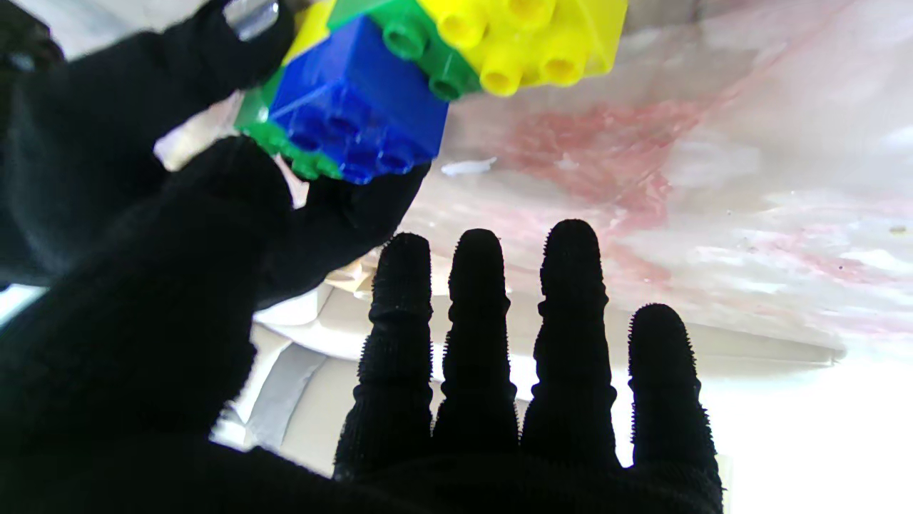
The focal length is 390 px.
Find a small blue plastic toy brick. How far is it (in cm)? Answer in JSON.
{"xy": [356, 109], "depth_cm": 8.8}
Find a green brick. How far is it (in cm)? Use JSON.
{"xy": [416, 45], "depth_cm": 8.8}
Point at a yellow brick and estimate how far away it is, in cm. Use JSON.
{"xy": [531, 43], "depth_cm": 8.1}
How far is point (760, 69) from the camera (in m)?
0.096
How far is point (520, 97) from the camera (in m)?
0.133
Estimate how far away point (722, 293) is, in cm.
28.5
